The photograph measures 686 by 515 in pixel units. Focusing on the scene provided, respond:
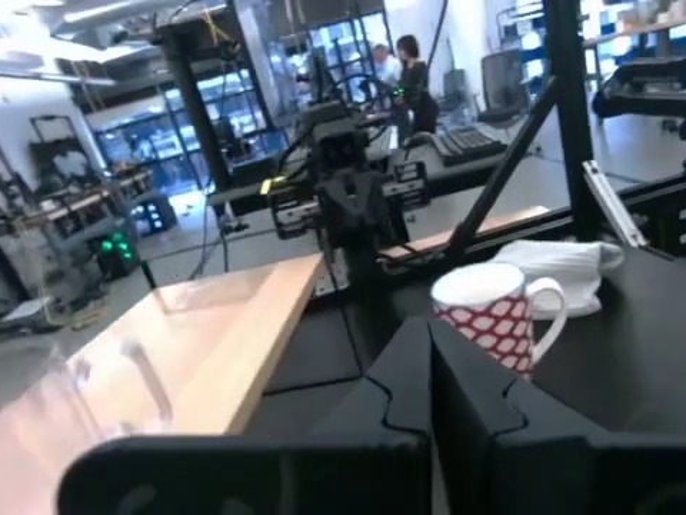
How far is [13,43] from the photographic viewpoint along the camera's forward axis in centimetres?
459.1

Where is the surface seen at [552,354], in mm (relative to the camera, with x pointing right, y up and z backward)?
(212, -98, -448)

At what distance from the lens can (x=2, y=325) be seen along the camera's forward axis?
4.113 m

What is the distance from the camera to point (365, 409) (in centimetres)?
6.3

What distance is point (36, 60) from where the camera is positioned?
15.439ft

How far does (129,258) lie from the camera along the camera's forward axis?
502.8cm

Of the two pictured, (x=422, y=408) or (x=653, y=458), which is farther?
(x=422, y=408)

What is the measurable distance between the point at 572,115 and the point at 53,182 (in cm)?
515.3

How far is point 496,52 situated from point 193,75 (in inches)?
166.79

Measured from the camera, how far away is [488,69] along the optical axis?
466.7 centimetres

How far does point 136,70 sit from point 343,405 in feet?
18.380

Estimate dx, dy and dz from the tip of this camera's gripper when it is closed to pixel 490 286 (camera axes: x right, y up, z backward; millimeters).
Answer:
(108, -5, -282)

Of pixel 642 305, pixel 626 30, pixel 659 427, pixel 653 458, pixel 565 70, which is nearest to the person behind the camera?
pixel 653 458

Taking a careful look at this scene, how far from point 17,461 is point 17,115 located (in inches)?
211.43

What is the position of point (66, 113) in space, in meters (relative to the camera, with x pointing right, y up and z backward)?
(-2.750, 1.437, -4.869)

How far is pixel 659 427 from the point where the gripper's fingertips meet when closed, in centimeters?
33.1

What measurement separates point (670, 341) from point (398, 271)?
1.317 feet

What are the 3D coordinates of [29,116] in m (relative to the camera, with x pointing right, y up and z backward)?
(-2.968, 1.339, -4.660)

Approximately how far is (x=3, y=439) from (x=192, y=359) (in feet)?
0.390

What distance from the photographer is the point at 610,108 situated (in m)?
0.872

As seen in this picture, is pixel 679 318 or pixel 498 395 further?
pixel 679 318

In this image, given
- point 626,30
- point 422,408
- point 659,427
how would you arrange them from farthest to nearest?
1. point 626,30
2. point 659,427
3. point 422,408

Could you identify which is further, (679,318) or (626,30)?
(626,30)

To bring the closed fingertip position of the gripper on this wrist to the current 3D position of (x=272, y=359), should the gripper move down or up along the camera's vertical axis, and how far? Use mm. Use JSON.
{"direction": "down", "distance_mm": 49}

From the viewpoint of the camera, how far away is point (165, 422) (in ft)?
0.885

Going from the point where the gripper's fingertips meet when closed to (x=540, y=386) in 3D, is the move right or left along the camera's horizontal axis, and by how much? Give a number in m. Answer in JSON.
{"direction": "right", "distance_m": 0.163}

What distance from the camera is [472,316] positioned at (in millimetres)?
374
